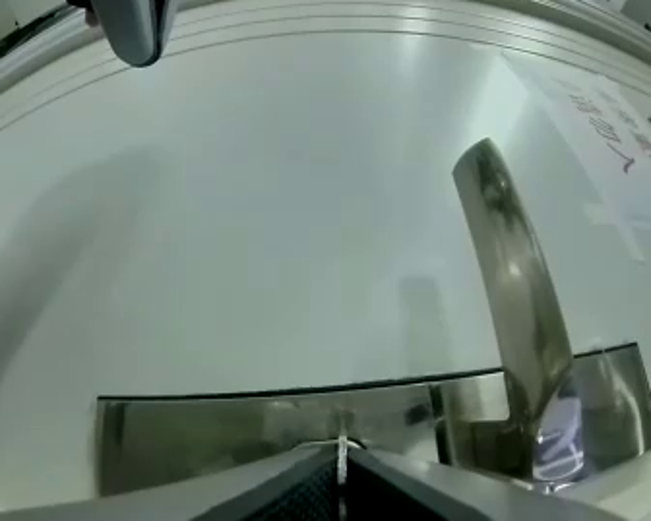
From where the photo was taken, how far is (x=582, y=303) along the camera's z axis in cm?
15.1

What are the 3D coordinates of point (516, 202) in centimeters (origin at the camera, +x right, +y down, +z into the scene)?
(7.2, -2.4, 10.0)

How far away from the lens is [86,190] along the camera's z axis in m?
0.23

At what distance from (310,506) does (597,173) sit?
1.125 ft

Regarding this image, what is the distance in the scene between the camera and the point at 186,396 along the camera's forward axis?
0.448 ft

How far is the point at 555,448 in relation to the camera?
6.3cm

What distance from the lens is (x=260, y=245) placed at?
183mm

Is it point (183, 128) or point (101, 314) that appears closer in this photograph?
point (101, 314)

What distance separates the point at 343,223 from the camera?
0.19 m

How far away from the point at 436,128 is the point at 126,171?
0.27 meters

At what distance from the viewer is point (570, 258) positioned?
0.17m

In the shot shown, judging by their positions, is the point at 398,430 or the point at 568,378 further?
the point at 398,430

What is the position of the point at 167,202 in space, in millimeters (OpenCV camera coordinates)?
(-117, -46, 208)

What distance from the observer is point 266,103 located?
0.27 metres

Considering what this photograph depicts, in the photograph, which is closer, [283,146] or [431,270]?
[431,270]

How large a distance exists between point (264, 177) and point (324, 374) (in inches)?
5.75

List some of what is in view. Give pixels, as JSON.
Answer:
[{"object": "key", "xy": [341, 448]}]

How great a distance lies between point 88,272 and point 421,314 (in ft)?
0.74
